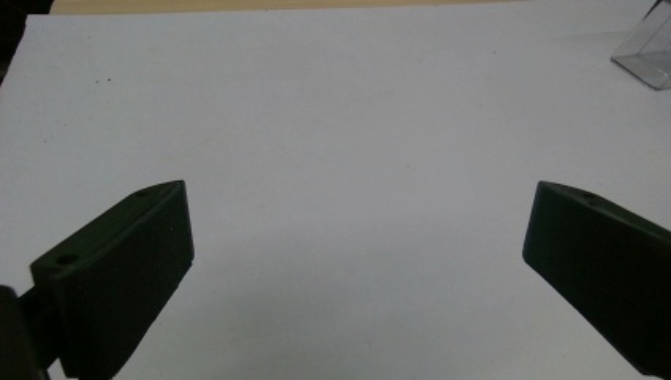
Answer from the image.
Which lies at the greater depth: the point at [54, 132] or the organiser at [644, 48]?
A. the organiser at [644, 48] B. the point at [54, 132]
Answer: A
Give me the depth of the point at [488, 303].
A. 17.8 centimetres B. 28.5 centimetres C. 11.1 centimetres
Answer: A
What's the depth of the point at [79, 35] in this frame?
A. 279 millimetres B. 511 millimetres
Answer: A
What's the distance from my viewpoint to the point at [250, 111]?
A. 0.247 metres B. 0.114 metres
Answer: A
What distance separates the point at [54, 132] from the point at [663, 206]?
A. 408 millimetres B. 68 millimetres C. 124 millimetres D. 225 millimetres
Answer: A
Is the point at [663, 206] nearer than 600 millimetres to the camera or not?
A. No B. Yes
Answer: B
